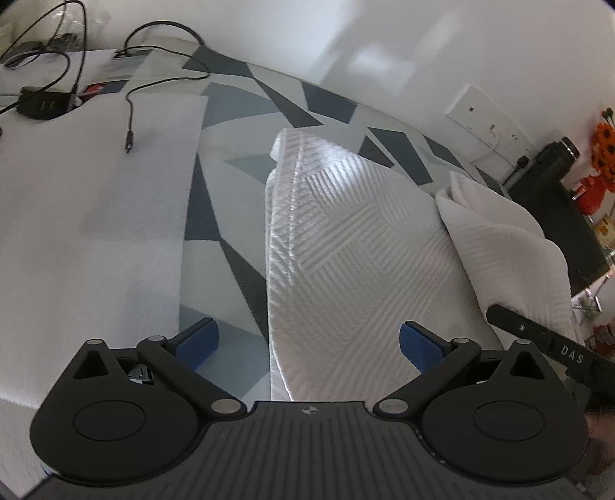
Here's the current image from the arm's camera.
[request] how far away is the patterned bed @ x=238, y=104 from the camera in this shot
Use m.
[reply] 0.309 meters.
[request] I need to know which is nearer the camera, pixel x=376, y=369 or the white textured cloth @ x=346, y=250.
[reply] Pretty sure it's pixel x=376, y=369.
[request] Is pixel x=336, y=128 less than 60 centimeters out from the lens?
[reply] Yes
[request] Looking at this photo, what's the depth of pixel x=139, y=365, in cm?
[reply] Close to 8.2 centimeters.
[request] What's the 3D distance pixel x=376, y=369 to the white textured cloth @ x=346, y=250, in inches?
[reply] ~3.4 inches
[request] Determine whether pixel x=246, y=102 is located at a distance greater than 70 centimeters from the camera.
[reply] No
